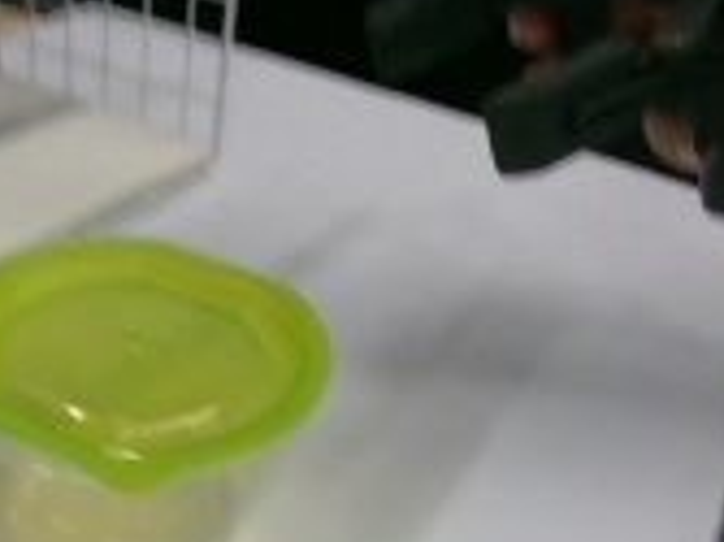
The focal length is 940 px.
**What depth would a depth sensor at the camera report for the spot at pixel (149, 179)?**
43.8 centimetres

**If you stretched a string from the spot at pixel (270, 197) straight to the spot at pixel (375, 197), how long would it be?**
5.7 centimetres

**The spot at pixel (127, 357) and the spot at pixel (362, 132): how much farther off is the second one?**
33.8 centimetres

**How much distance separates the camera from the spot at pixel (84, 205)?**
40.3 centimetres

**Is the spot at pixel (375, 197) farther from the camera than the spot at pixel (71, 188), or is it the other way around?**
the spot at pixel (375, 197)

**How far is the spot at pixel (149, 179) from the spot at pixel (127, 357)?**
20.8 centimetres

**Depth of the spot at pixel (270, 197) from the viewer?**
47.9 centimetres

